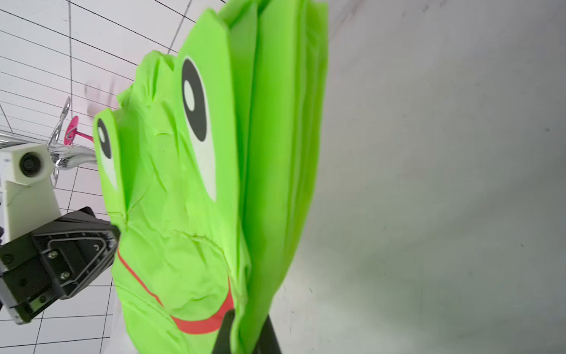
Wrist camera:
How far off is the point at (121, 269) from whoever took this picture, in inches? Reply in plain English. It's roughly 7.2 inches from the lens.
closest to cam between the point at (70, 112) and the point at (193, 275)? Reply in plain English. Should be the point at (193, 275).
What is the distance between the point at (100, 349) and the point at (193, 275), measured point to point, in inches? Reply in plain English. Roughly 34.6 inches in a straight line.
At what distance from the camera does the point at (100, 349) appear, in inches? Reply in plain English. Approximately 28.0 inches.
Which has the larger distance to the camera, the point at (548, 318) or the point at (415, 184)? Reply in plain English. Looks like the point at (415, 184).
